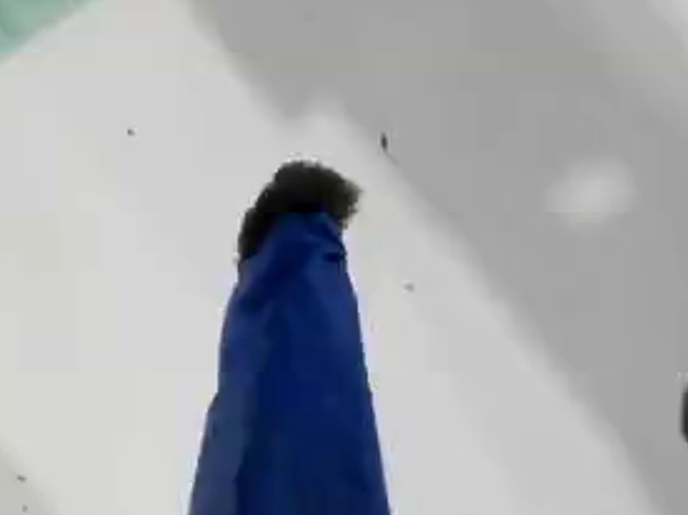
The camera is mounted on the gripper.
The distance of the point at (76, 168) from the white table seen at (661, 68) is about 117 millimeters.
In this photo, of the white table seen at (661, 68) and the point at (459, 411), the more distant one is the point at (459, 411).
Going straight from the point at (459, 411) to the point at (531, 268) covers 34 millimeters.
